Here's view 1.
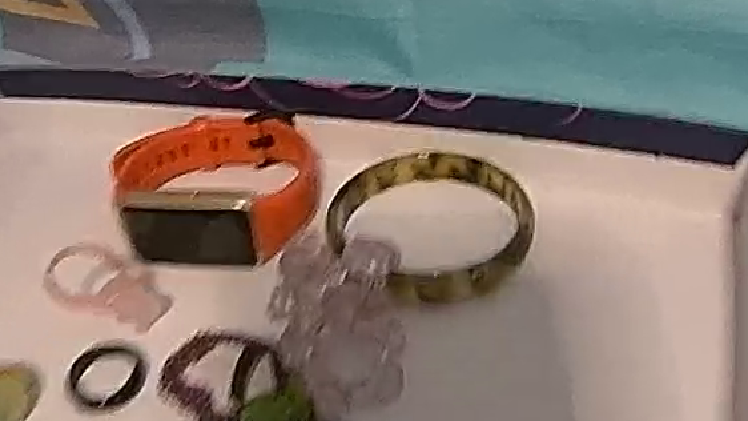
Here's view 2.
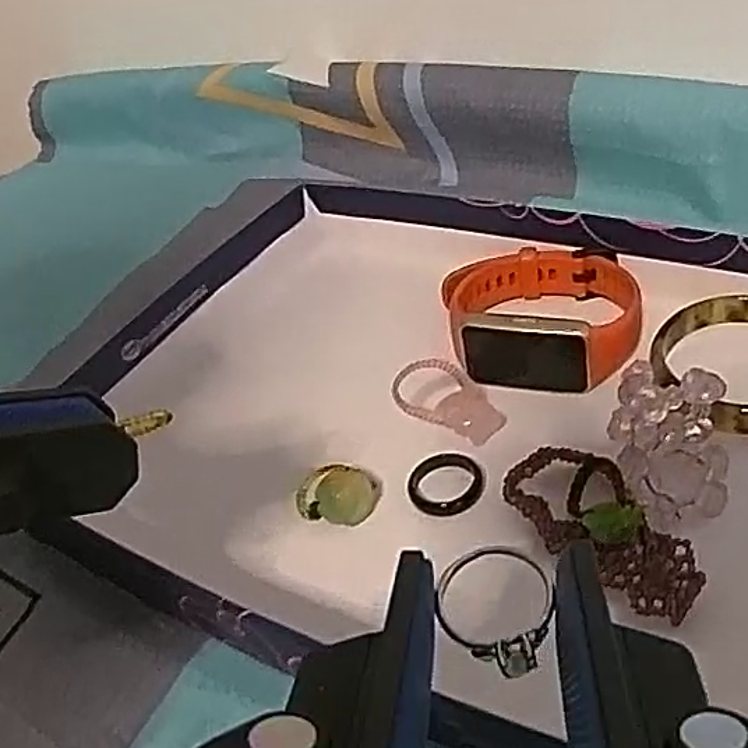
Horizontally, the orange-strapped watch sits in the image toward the right.
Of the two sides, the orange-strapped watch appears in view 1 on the left.
